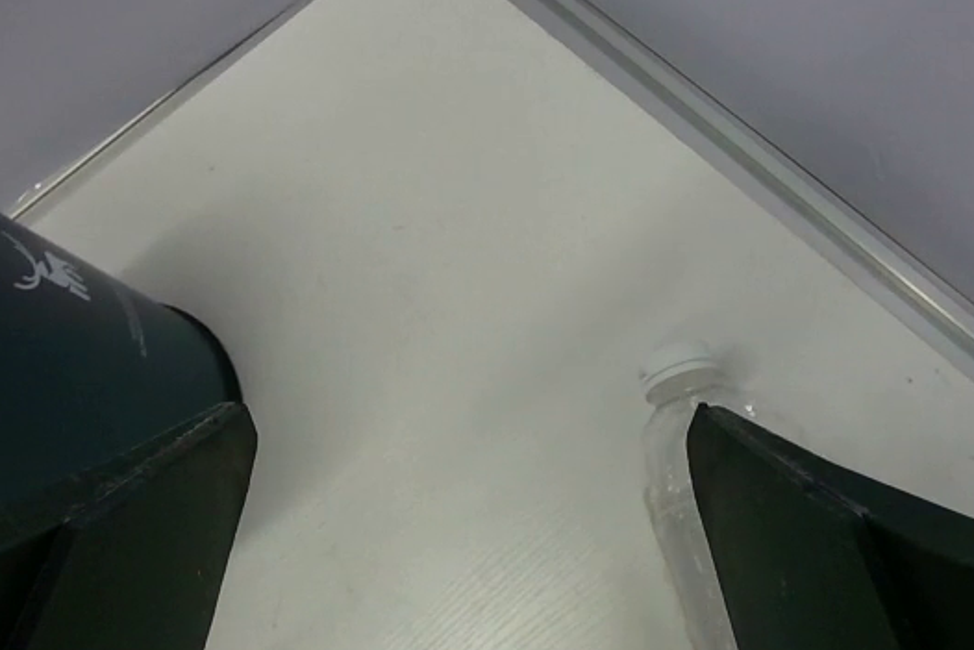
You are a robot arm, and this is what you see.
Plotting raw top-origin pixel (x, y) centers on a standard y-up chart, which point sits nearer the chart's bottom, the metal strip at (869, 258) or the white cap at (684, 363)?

the metal strip

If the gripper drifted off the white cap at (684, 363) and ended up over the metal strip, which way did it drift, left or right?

right

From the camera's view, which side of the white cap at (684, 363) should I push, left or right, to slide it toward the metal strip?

left

